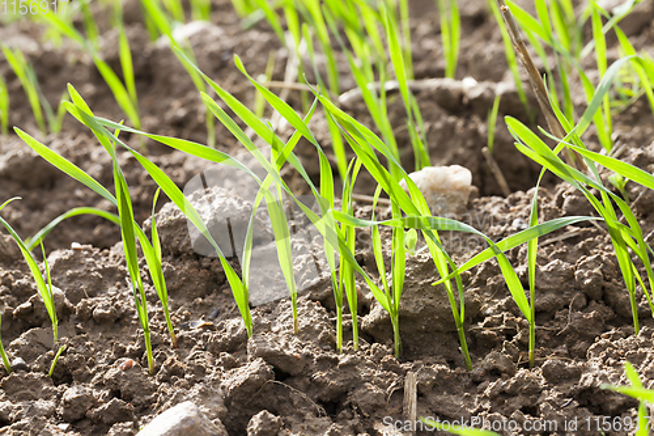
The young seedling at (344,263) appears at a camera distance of 0.324m.
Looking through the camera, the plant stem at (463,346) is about 0.324m away.
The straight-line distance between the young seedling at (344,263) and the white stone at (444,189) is 0.089m.
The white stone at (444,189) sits 0.393m from the camera.
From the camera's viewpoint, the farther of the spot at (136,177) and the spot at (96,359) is the spot at (136,177).
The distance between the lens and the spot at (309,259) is 0.367m.
